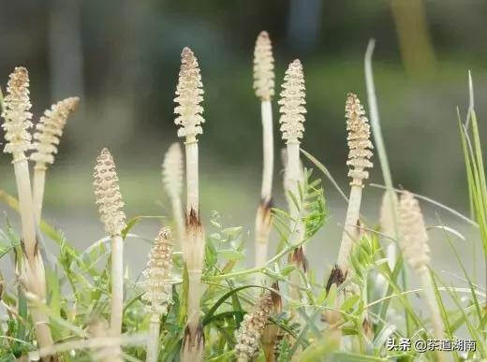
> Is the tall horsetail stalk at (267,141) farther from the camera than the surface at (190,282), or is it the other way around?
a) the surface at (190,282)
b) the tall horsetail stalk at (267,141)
b) the tall horsetail stalk at (267,141)
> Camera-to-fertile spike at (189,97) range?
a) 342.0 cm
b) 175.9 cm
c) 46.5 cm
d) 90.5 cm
c) 46.5 cm
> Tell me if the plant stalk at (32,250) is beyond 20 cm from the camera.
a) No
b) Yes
b) Yes
